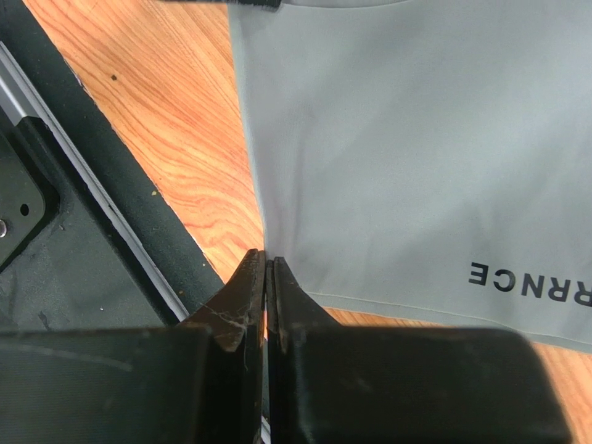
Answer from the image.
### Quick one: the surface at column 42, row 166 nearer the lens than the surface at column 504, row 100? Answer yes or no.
no

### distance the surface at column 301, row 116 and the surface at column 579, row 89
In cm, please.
It's about 9.2 cm.

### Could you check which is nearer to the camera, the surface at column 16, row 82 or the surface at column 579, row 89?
The surface at column 579, row 89 sits closer.

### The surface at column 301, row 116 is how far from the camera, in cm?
Maybe 15.7 cm.

